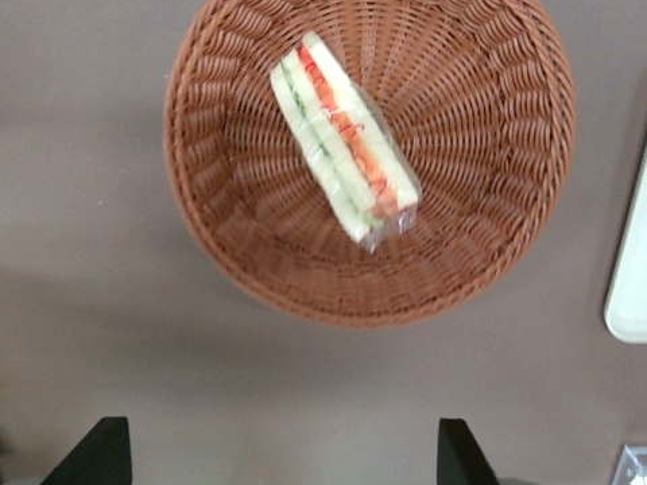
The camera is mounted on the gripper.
Question: Distance of the sandwich from the lens (centimetres)? Digits only.
Answer: 33.4

Question: What's the distance to the surface at (219, 435) from the camera position (centimetres)? Digits only.
Answer: 56.0

Question: Roughly how far is the surface at (539, 212) from the surface at (506, 243) in the actual scene (centimetres)? Digits only.
Answer: 3.5

